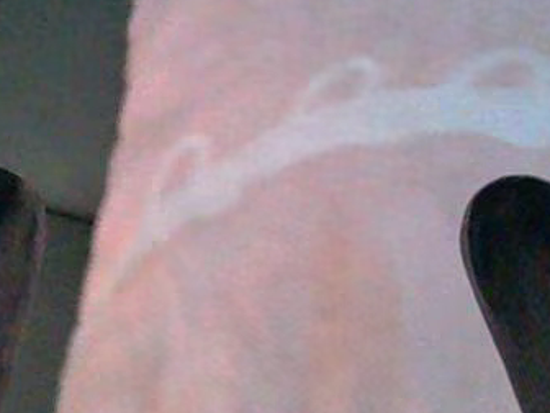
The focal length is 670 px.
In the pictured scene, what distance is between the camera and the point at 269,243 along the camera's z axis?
0.200 meters

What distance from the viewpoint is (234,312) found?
0.621ft

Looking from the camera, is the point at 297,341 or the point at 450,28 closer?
the point at 297,341

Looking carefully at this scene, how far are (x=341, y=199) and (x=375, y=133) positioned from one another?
2.7cm

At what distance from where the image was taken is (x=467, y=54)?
221 millimetres

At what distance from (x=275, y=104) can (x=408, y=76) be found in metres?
0.045

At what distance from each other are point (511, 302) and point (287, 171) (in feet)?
0.407

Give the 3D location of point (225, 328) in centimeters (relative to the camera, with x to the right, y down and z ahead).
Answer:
(-1.4, 3.4, 18.7)

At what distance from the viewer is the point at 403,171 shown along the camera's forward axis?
0.204 metres

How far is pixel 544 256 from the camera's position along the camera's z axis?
8.7 centimetres

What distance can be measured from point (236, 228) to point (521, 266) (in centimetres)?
12.3

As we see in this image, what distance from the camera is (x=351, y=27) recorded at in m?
0.237

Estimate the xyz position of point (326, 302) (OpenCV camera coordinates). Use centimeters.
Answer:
(1.4, 2.6, 18.6)

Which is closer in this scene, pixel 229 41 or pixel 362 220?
pixel 362 220

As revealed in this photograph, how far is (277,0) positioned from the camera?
0.254m

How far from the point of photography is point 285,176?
21.2 centimetres

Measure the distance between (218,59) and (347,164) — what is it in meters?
0.073

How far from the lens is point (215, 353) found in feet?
0.605

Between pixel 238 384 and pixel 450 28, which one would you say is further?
pixel 450 28

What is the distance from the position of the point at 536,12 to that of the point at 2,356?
203mm

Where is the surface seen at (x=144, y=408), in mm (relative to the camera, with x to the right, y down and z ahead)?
(-36, 56, 186)
